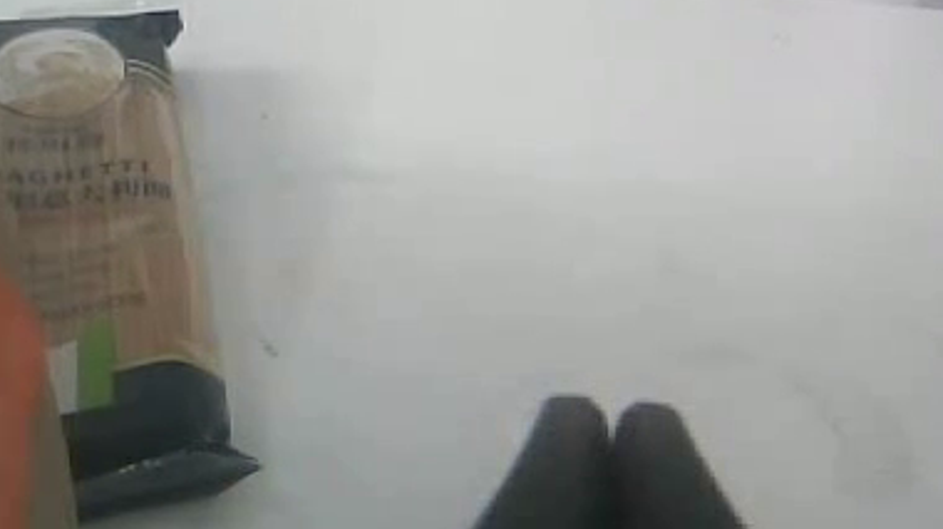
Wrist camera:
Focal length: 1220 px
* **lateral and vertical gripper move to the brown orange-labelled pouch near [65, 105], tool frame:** left by 20.4 centimeters, down by 6.9 centimeters
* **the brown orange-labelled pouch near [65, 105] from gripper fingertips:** 40.9 centimeters
